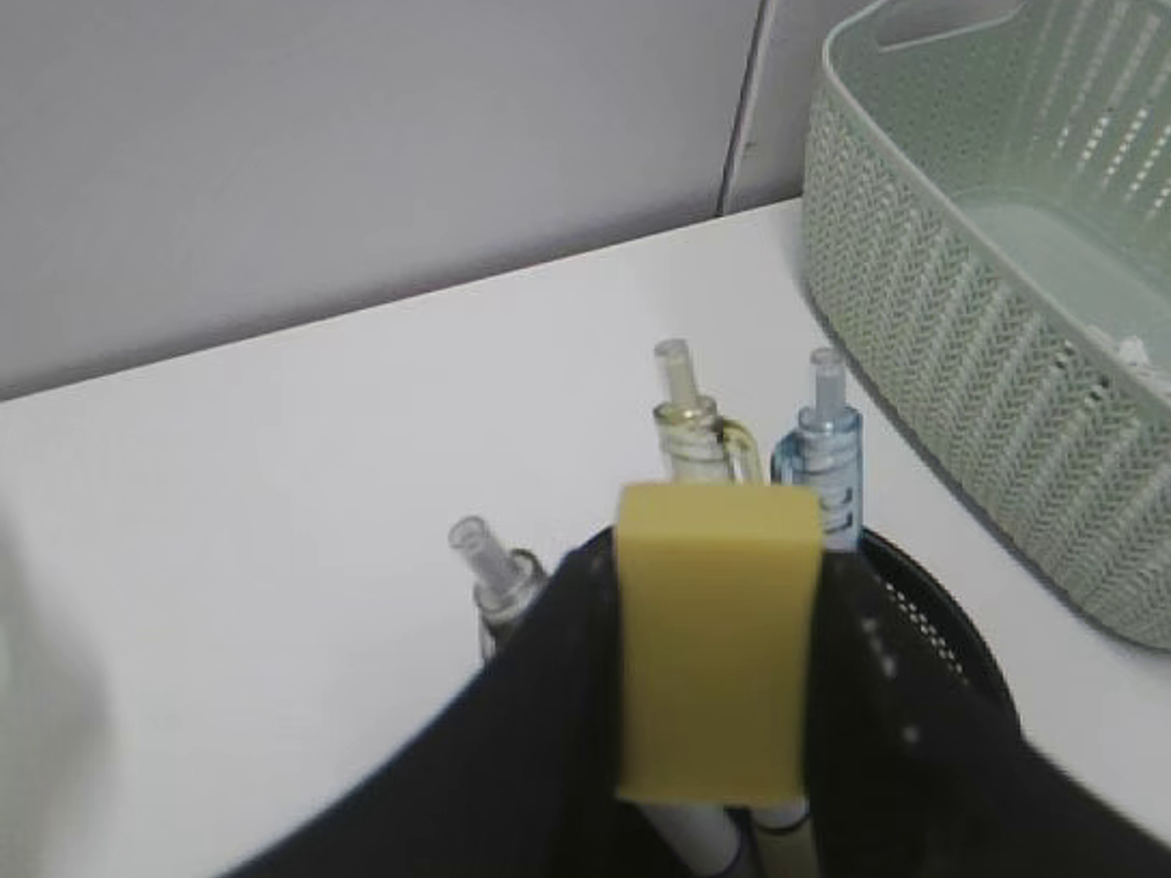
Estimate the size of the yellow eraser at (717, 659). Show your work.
Actual size ≈ 3.3 cm
Edges: (717, 483), (717, 803)
Size in the image = 803 - 483 = 320 px
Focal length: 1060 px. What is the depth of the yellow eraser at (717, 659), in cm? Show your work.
Depth = focal length · actual size / size in the image = 1060 · 3.3 / 320 = 10.9 cm
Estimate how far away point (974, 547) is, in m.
0.31
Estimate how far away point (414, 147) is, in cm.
31.3
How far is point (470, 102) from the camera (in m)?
0.31
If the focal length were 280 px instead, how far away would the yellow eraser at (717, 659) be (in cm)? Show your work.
Depth = focal length · actual size / size in the image = 280 · 3.3 / 320 = 2.9 cm
